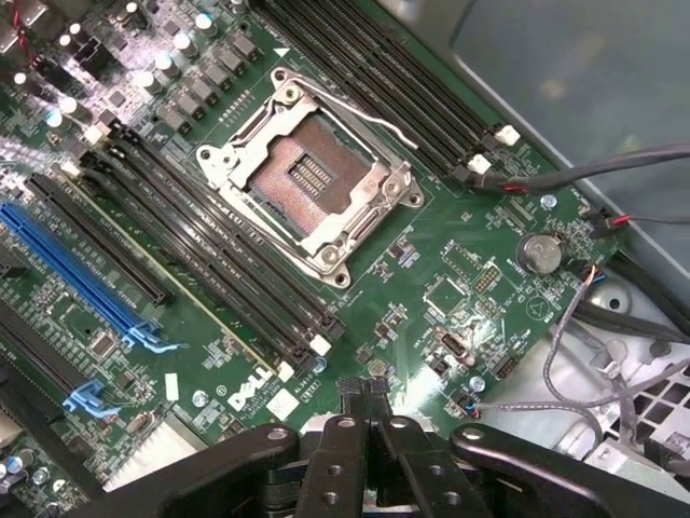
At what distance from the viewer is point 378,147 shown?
219 mm

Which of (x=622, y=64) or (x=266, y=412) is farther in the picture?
(x=266, y=412)

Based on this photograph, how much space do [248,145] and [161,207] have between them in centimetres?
5.5

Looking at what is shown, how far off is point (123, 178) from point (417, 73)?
0.159m

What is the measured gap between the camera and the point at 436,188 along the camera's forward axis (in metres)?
0.220

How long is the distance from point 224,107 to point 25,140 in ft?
0.342

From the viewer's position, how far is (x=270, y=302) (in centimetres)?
21.3

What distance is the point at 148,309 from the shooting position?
21.6cm

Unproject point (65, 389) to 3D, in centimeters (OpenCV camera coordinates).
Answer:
(-13.5, 6.0, 20.4)

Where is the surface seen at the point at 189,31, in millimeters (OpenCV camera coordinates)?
(-80, -121, 219)

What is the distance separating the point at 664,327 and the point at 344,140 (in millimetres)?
202

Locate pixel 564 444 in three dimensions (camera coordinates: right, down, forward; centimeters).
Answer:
(12.2, 9.9, 23.2)

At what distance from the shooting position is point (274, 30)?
21.9cm

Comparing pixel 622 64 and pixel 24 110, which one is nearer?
pixel 622 64

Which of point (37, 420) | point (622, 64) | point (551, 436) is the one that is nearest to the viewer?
point (622, 64)

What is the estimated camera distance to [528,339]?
219mm

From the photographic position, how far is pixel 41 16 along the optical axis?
0.669ft

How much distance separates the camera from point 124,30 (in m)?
0.219

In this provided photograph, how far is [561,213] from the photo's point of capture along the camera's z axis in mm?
221

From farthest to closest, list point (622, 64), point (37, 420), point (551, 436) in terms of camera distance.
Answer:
point (551, 436)
point (37, 420)
point (622, 64)

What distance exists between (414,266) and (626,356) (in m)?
0.138

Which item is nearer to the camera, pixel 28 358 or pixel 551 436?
pixel 28 358

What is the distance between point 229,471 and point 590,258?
209mm
